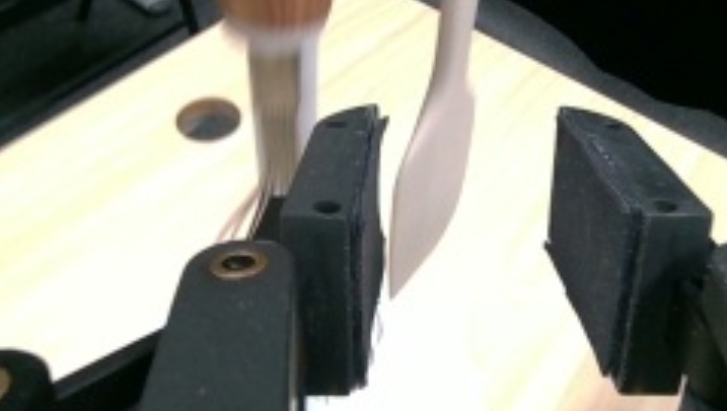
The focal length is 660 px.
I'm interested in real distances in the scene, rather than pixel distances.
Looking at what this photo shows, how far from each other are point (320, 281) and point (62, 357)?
0.37 meters

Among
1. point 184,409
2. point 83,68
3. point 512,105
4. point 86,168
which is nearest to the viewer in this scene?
point 184,409

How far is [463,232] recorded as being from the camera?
1.549 feet

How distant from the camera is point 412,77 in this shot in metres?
0.58

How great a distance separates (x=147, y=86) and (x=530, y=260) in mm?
336

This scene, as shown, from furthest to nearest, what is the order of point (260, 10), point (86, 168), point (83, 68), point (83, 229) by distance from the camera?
point (83, 68) > point (86, 168) > point (83, 229) > point (260, 10)

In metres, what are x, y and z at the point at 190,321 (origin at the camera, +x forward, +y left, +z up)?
(0.068, 0.017, -0.011)

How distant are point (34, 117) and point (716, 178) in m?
1.31

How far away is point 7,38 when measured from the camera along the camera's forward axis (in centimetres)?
154.6

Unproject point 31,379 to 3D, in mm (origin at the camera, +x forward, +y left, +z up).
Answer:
(64, 30, -16)

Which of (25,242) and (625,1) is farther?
(625,1)

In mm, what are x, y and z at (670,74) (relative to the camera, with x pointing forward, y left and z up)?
(1266, -620, 263)

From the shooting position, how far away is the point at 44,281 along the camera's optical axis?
1.427 feet

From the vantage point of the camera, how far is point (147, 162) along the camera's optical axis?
0.50m

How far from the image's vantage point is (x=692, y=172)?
0.52 metres

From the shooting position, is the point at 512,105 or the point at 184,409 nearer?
the point at 184,409

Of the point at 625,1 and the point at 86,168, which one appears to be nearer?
the point at 86,168

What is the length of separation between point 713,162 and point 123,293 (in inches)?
18.27

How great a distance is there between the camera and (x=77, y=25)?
158.7 cm

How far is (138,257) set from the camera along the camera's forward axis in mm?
449

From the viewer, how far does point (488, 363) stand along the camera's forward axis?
0.41 m

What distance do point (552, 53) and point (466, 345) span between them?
3.630ft

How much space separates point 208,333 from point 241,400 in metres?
0.01
